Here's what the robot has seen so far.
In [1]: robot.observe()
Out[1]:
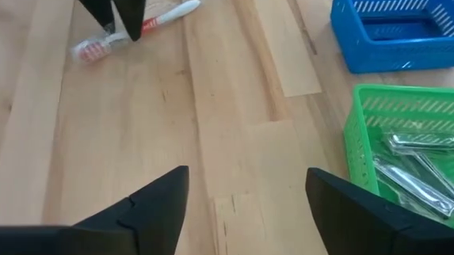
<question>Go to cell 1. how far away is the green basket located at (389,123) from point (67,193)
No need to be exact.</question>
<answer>30 centimetres</answer>
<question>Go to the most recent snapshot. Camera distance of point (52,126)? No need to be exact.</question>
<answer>25 centimetres</answer>
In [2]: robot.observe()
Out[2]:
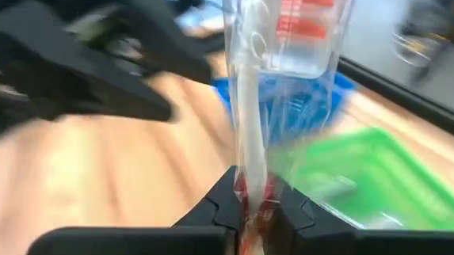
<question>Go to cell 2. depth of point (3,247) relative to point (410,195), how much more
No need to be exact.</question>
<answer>5 centimetres</answer>
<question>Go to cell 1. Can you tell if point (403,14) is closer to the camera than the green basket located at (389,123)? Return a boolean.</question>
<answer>false</answer>
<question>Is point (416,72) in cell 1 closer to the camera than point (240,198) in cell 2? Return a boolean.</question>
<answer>false</answer>
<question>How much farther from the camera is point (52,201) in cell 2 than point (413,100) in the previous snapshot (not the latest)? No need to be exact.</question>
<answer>11 centimetres</answer>
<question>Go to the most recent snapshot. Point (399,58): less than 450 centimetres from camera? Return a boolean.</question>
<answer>true</answer>
